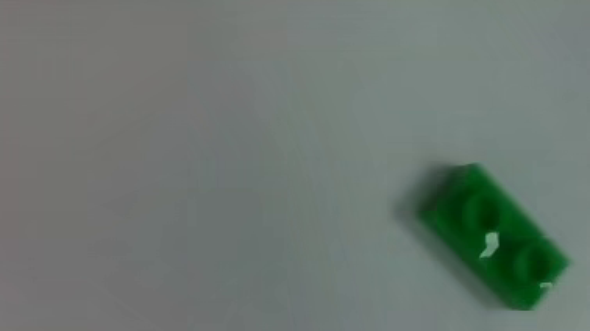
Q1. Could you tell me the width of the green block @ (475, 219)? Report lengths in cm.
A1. roughly 1.7cm

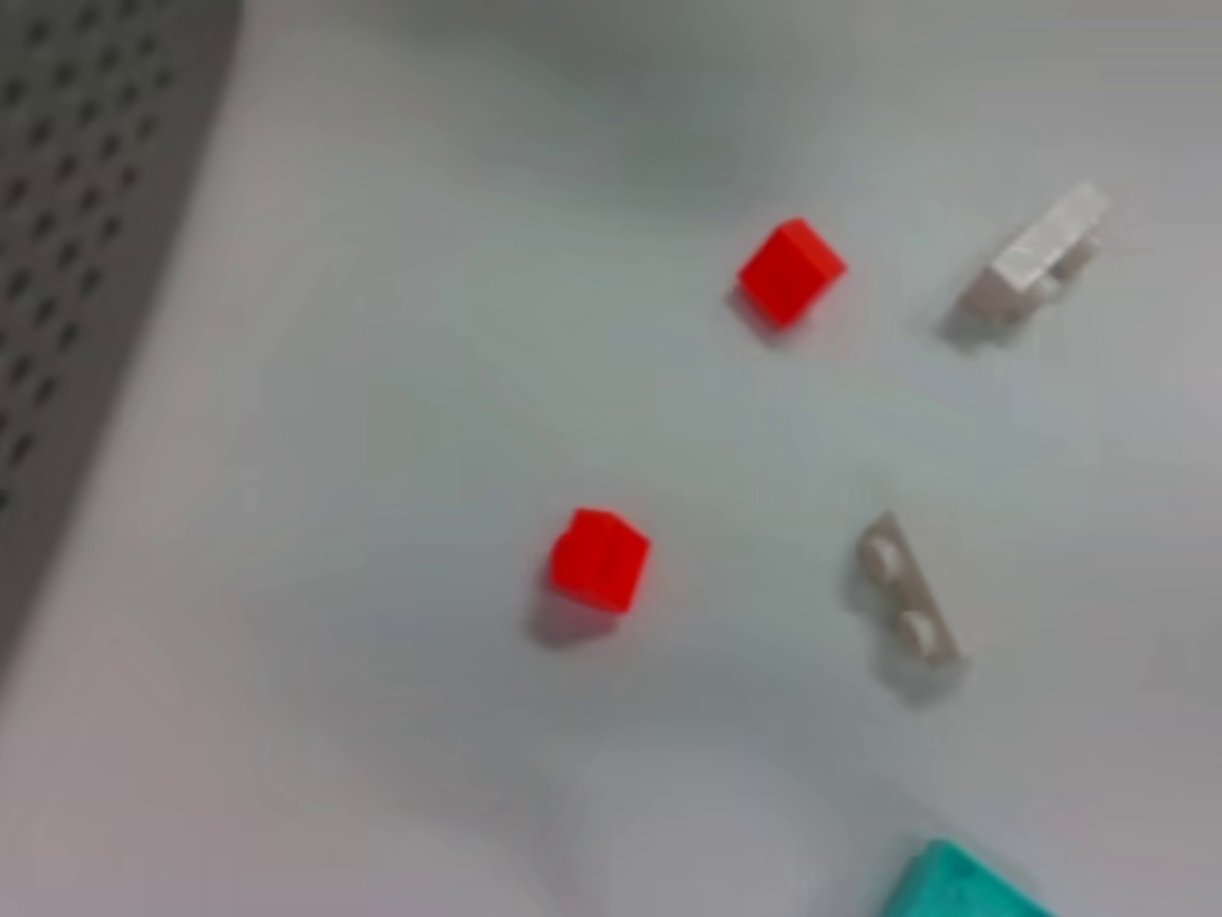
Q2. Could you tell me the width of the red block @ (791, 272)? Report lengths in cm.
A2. roughly 1.9cm

